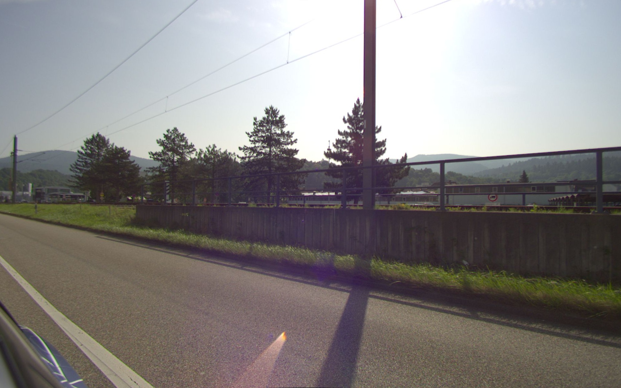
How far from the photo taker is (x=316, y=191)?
28.2ft

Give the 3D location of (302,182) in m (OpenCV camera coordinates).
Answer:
(-0.39, -1.12, 35.88)

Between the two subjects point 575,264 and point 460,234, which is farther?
point 460,234

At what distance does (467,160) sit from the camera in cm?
614

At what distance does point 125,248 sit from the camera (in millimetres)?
10248

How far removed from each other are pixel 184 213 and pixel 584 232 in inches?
464

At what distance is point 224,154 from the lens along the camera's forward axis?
144ft

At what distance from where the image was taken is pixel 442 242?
6290 millimetres

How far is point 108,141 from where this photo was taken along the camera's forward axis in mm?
76219

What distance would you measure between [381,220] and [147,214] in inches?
466

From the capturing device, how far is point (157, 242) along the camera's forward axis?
35.0ft

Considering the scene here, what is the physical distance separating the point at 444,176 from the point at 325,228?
305 centimetres

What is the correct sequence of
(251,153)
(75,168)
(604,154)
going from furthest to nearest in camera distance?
(75,168), (251,153), (604,154)

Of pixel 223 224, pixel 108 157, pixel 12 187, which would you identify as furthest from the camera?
pixel 108 157

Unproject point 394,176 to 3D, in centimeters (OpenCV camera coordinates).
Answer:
(749, -137, 2720)

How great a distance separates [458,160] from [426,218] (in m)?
1.25

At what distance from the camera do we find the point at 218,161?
1709 inches

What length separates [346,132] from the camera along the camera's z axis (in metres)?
29.2

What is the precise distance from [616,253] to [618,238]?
0.21 meters

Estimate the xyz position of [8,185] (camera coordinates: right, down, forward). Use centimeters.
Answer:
(-4143, -95, 4498)

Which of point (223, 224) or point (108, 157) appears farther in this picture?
point (108, 157)

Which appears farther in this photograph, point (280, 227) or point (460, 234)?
point (280, 227)

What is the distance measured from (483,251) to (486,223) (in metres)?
0.49
